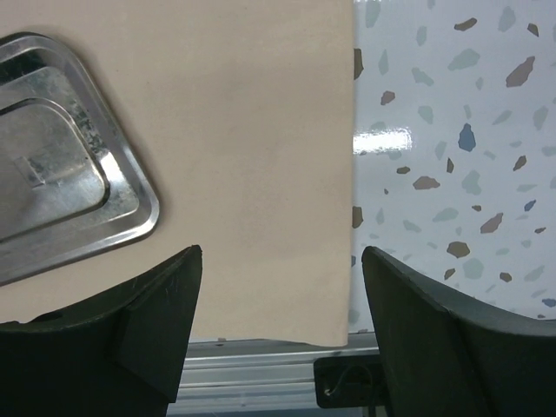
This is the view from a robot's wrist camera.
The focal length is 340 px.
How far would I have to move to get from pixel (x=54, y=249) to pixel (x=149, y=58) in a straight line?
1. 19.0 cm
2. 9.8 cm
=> 1
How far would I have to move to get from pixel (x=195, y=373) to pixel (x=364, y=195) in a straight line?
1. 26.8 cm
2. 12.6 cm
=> 1
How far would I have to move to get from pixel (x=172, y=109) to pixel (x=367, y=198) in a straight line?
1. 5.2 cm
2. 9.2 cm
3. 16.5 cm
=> 3
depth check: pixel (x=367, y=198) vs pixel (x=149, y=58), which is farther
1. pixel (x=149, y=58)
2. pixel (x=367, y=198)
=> 2
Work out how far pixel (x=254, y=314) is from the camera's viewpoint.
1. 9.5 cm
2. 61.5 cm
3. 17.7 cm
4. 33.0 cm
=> 4
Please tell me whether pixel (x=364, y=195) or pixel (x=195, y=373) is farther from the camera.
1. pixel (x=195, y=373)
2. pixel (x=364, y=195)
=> 1
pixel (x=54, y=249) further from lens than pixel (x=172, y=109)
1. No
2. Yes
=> 2
